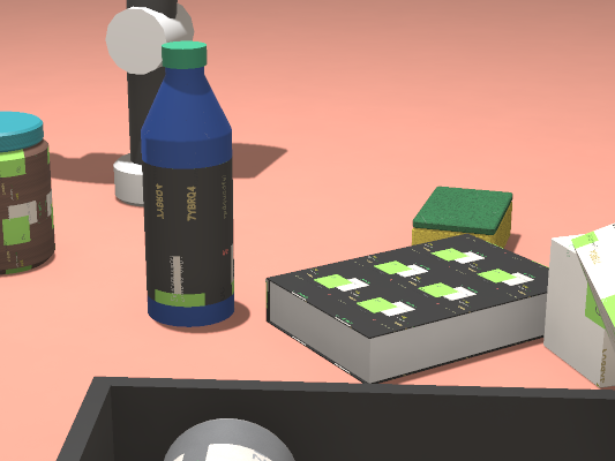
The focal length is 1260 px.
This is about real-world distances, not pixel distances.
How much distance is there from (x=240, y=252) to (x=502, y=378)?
28.7 cm

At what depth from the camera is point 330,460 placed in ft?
2.009

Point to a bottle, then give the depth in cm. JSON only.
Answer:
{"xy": [187, 195], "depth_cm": 83.2}

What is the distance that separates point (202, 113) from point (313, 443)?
11.43 inches

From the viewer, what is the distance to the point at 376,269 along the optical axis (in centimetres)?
87.9

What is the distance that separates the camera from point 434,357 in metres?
0.804

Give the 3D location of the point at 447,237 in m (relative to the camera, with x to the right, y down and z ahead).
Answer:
(0.104, 0.006, 0.943)

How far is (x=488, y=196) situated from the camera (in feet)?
3.371

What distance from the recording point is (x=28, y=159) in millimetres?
935

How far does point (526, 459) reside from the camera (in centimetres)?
60.8

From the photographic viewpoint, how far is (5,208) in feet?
3.066

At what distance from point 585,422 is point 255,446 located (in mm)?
158

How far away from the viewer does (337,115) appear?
144.9 centimetres

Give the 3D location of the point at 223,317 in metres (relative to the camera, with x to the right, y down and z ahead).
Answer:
(-0.058, 0.061, 0.873)

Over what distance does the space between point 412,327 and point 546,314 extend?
102 mm

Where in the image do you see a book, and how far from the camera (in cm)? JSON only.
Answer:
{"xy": [412, 307], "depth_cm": 81.4}
